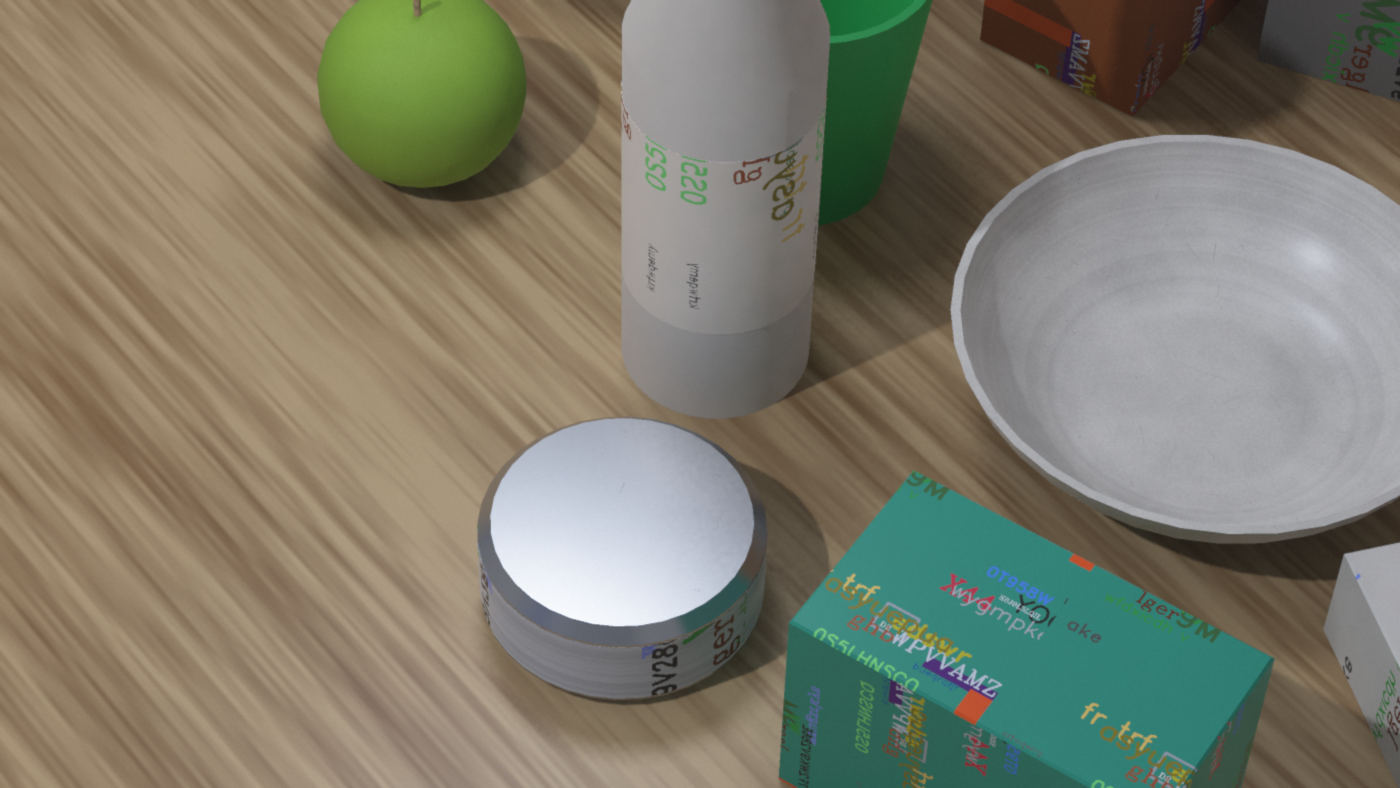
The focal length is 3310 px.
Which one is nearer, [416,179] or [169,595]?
[169,595]

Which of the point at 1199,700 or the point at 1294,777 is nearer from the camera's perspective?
the point at 1199,700

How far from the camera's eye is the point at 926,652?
887 mm

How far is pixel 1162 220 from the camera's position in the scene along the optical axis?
1074 mm

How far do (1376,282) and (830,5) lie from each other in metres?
0.20

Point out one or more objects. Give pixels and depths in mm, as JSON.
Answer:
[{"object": "bowl", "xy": [1192, 336], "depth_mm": 1059}]

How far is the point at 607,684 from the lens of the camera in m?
0.96

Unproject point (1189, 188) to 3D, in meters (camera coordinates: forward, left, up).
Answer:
(1.073, -0.158, 0.067)

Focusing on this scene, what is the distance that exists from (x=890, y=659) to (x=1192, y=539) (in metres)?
0.14

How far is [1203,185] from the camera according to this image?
1073 millimetres

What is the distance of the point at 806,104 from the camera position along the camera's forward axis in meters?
0.95

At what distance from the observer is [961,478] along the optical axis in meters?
1.02

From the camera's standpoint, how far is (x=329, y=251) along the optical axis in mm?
1082

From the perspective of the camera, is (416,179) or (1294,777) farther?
(416,179)

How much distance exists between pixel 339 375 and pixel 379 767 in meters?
0.15

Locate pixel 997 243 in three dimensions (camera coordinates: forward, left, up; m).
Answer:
(1.047, -0.094, 0.048)

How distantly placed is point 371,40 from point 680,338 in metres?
0.15

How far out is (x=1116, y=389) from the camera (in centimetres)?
104.4
